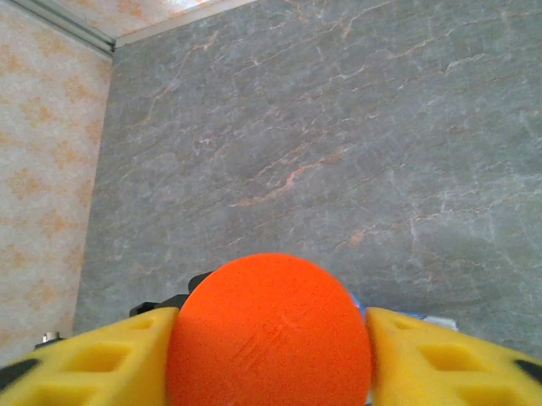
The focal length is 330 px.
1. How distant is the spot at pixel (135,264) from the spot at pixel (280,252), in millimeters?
288 millimeters.
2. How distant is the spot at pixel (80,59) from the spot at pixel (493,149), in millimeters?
778 millimeters.
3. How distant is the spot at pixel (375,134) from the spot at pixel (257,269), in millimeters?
328 millimeters.
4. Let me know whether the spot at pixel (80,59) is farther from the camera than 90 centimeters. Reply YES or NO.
NO.
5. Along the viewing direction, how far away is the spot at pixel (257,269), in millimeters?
89 millimeters.
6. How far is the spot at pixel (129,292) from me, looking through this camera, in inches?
22.1 inches.
